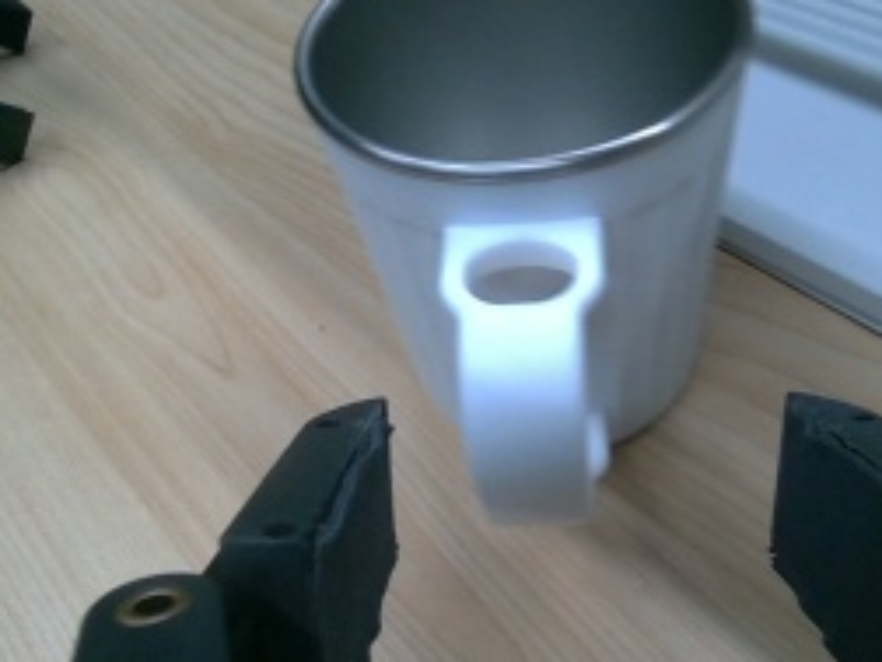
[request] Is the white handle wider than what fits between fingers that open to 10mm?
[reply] Yes
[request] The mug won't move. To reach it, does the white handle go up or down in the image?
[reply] Up
